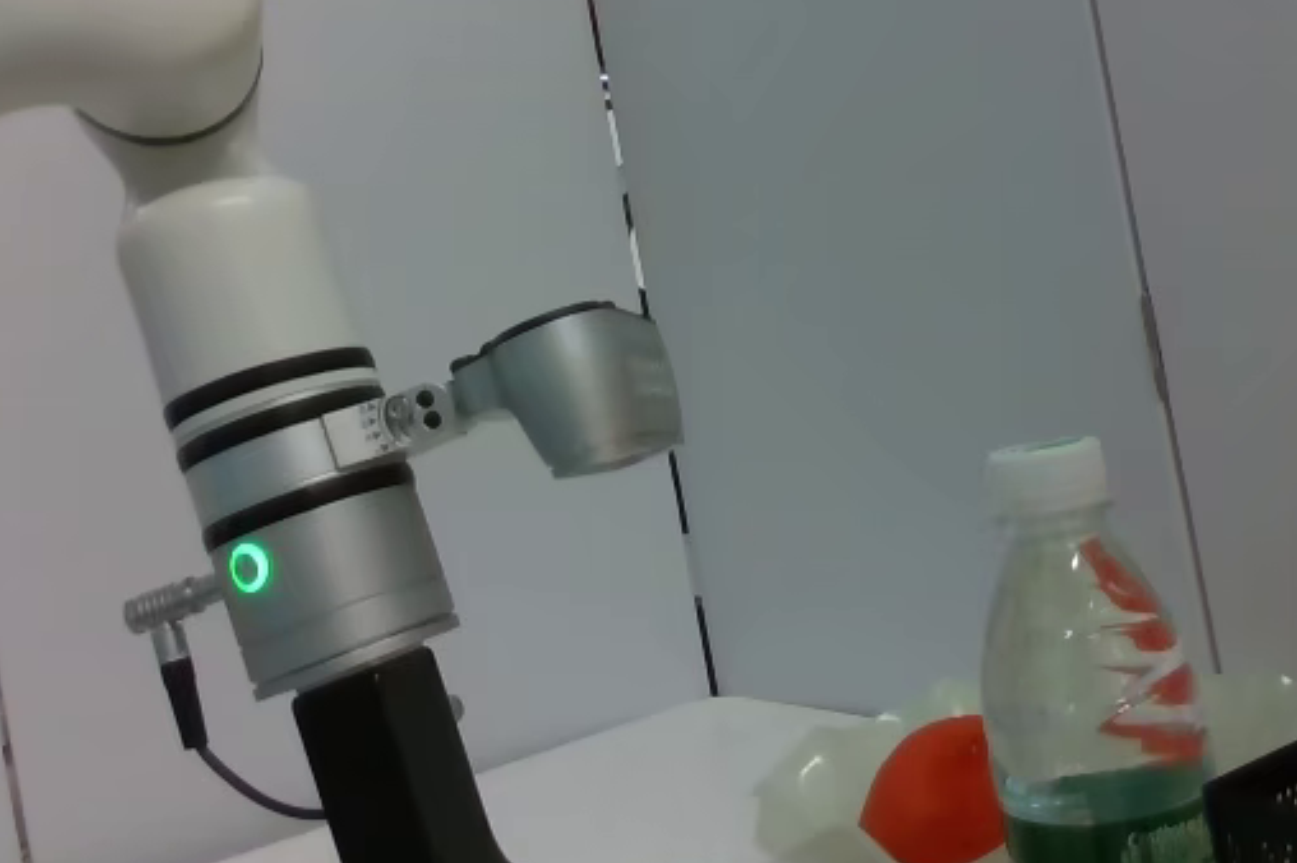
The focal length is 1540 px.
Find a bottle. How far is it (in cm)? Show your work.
Location: (1099, 746)
Edges: (984, 702), (1191, 671)
Apparent size = sqrt((1191 - 984)^2 + (702 - 671)^2) = 209 px
Actual size ≈ 5.5 cm
Distance from the camera = focal length * actual size / apparent size = 1540 * 5.5 / 209 = 40.5 cm
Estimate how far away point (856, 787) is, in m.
0.601
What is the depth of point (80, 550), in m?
0.823
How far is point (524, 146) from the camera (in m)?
0.971
